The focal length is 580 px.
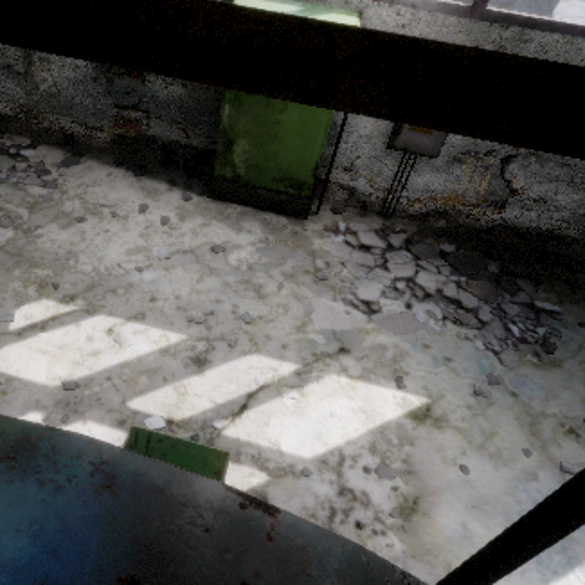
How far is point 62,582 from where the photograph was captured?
1.03 m

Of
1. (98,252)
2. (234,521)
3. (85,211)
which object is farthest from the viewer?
(85,211)

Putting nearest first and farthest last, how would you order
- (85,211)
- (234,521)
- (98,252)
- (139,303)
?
(234,521), (139,303), (98,252), (85,211)

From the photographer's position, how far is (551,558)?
213 inches

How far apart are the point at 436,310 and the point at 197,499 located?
636cm

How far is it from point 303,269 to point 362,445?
2.47m

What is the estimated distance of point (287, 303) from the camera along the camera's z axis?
22.7 ft

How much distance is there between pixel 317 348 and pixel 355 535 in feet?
6.85

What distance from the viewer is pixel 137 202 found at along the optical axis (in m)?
7.70

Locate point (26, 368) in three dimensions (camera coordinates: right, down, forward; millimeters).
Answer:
(-2765, 787, 5529)

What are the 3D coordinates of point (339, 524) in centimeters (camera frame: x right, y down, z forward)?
(38, 208, 516)

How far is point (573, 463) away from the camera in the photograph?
619 centimetres

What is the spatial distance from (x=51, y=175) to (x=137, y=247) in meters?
1.92

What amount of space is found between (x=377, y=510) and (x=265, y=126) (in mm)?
4570

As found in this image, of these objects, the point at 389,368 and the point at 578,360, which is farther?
the point at 578,360

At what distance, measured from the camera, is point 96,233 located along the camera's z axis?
7.13m

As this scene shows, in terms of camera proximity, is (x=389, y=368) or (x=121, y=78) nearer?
(x=389, y=368)

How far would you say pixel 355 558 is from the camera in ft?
4.40

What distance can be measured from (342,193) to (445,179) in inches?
51.0

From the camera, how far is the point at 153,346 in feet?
19.9

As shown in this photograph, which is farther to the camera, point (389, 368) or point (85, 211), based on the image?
point (85, 211)

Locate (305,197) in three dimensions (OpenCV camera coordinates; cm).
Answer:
(9, -124, 788)

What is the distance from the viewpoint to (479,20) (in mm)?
6706
